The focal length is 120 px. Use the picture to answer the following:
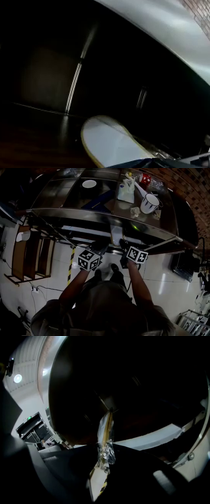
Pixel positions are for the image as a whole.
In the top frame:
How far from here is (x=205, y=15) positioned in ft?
2.69

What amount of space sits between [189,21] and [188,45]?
0.04 meters

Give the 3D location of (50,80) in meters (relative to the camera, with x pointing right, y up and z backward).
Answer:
(-0.222, 0.019, -0.490)

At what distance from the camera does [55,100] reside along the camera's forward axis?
1.633 ft

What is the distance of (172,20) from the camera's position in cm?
12.2

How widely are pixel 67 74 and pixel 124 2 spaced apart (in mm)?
434

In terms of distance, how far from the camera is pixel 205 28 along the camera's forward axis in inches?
32.77

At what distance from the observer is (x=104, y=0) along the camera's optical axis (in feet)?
0.34

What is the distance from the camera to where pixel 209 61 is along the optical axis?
15.8cm

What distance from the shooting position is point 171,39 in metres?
0.13

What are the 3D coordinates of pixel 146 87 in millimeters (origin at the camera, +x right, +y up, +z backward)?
(226, -13, -615)

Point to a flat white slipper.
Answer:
(110, 140)

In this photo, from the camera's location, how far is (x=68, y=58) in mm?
500

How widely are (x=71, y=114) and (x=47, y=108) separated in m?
0.10
